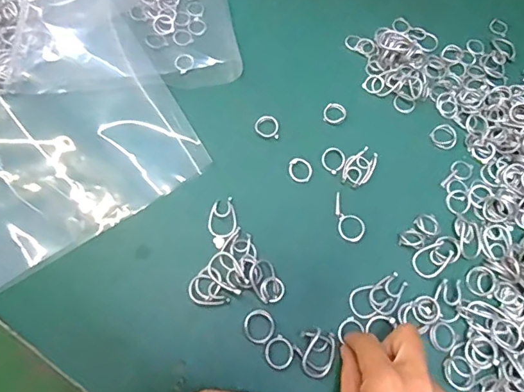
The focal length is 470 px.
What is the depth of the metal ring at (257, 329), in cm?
35.2
